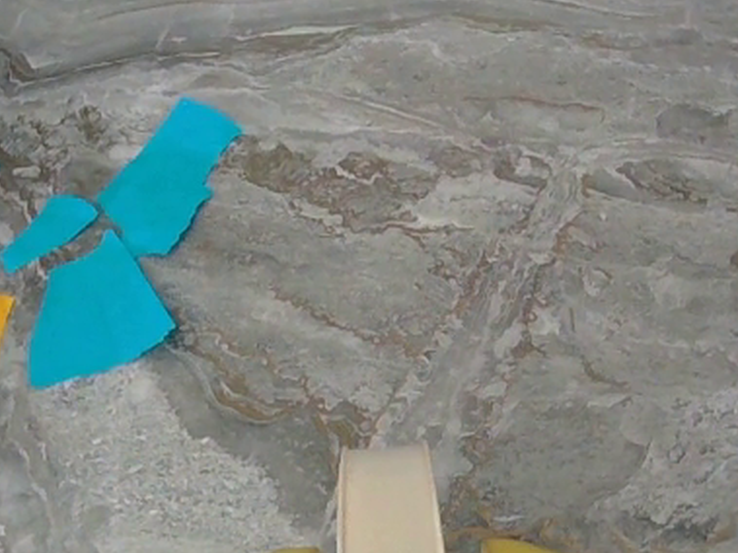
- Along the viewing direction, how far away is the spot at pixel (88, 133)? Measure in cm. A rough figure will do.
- Roughly 42cm
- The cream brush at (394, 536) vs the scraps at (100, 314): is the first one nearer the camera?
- Yes
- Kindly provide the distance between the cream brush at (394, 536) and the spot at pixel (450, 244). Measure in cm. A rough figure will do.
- Roughly 19cm
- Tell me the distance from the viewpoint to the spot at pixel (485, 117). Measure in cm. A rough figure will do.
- Roughly 37cm
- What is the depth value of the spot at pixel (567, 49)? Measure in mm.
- Roughly 385mm
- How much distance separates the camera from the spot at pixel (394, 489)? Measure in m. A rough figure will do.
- Roughly 0.17m
